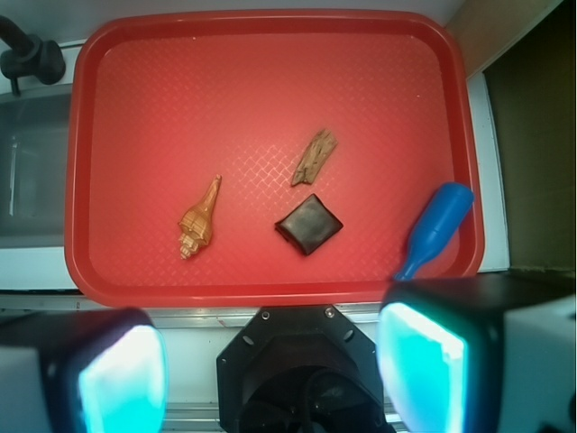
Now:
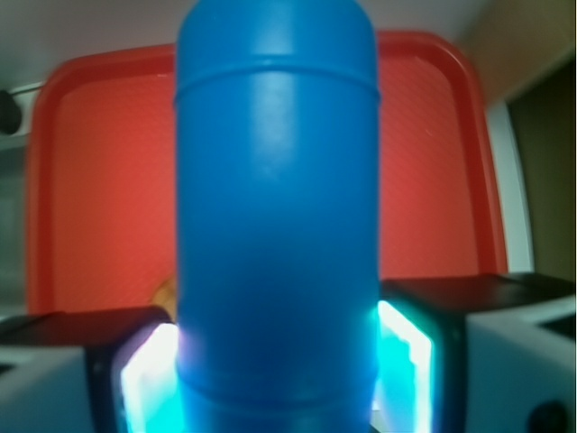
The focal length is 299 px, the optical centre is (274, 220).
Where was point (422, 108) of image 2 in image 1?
[413, 76]
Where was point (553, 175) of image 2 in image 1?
[521, 133]
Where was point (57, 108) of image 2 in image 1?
[99, 61]
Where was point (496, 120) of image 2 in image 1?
[475, 90]
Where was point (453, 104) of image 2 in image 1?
[439, 74]
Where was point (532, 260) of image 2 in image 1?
[503, 206]
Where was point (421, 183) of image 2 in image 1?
[411, 137]
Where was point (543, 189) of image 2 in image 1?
[513, 146]
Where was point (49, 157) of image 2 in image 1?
[91, 102]
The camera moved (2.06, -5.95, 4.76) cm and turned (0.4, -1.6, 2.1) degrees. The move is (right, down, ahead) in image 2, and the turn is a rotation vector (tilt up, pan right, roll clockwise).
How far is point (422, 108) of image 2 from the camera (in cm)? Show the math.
Match in image 1: (413, 76)
Lens distortion: too large to triangulate
Depth by eye: about 27.1 cm
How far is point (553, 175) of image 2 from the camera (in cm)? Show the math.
Match in image 1: (521, 133)
Lens distortion: too large to triangulate
Depth by eye: about 23.6 cm
